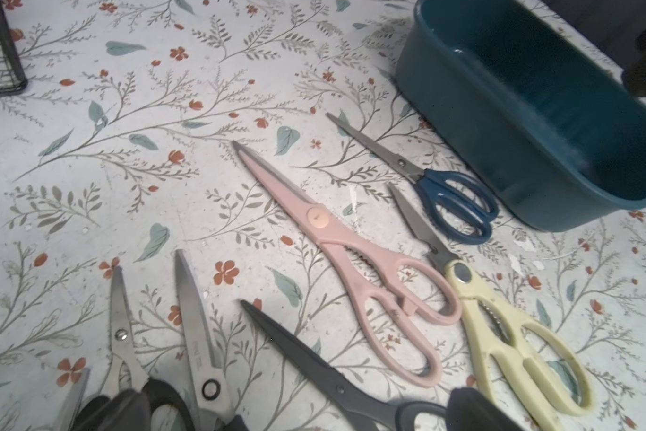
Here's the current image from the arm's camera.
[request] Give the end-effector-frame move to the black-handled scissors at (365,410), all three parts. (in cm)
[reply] Head 4.1 cm to the right, 8.4 cm down and 5.5 cm forward.
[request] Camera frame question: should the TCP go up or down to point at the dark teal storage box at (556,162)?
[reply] Head up to aim at the dark teal storage box.
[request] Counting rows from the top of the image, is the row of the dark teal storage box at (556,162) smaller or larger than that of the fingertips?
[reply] The row number is smaller for the dark teal storage box at (556,162).
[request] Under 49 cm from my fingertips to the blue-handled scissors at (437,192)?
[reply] Yes.
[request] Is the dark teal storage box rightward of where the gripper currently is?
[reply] Yes.
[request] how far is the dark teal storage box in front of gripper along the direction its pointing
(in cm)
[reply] Approximately 15.9 cm.
